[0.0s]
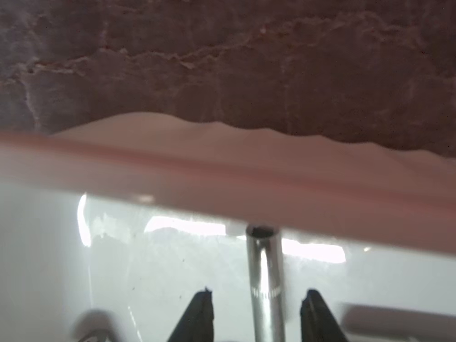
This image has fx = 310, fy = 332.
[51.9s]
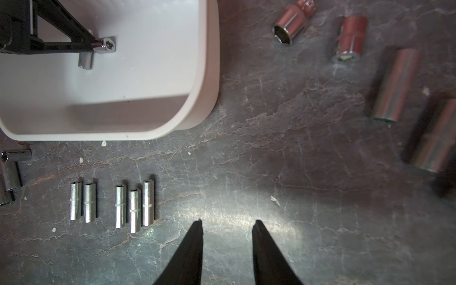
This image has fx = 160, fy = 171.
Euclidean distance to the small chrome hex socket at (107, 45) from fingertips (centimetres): 24
